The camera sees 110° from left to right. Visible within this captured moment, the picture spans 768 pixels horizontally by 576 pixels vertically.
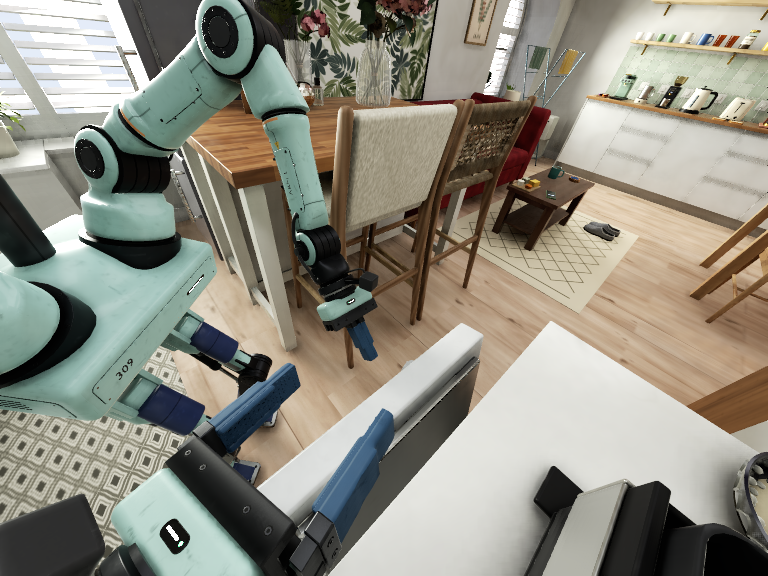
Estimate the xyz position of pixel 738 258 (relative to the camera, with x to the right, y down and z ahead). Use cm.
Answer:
(236.5, -19.7, 180.0)

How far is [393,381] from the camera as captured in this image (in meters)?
0.442

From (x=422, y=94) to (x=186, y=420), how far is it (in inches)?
124.19

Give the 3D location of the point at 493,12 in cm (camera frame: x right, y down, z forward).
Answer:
(110.3, -277.4, 271.8)

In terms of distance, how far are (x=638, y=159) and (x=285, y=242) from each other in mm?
4328

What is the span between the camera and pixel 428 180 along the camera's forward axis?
3.336 feet

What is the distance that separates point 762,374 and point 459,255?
1527 mm

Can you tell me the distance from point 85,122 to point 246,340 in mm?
1739

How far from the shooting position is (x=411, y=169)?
0.905 meters

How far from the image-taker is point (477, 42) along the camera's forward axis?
2.809 metres

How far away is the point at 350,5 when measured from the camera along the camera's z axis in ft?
6.113

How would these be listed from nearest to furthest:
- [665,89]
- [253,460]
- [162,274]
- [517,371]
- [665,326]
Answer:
[517,371] < [162,274] < [253,460] < [665,326] < [665,89]

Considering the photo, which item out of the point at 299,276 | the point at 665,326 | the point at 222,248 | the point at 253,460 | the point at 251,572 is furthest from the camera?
the point at 665,326

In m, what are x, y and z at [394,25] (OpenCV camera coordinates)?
(0.049, -1.237, 1.272)

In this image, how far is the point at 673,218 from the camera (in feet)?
10.234

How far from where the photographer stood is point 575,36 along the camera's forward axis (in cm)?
366.7

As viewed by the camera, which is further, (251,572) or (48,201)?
(48,201)

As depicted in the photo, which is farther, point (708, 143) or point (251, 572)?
point (708, 143)

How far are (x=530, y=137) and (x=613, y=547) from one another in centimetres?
352.9

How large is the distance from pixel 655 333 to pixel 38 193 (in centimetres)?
365.9

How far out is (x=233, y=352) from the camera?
77.4cm

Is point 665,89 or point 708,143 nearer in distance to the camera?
point 708,143

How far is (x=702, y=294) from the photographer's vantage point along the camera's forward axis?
6.551ft
